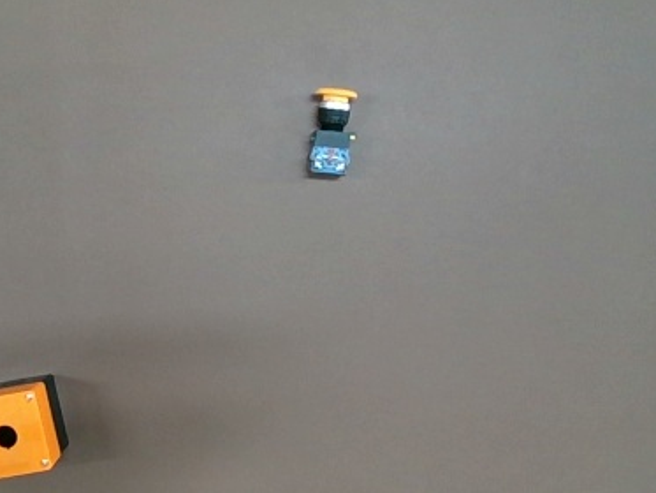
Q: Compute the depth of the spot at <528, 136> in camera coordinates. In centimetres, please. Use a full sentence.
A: Relative to the camera, the spot at <528, 136> sits at a depth of 68.2 centimeters.
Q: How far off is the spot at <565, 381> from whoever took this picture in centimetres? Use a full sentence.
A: The distance from the camera to the spot at <565, 381> comes out to 70.4 centimeters.
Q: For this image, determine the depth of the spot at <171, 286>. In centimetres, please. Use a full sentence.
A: From where the picture was taken, the spot at <171, 286> is about 65.6 centimeters away.
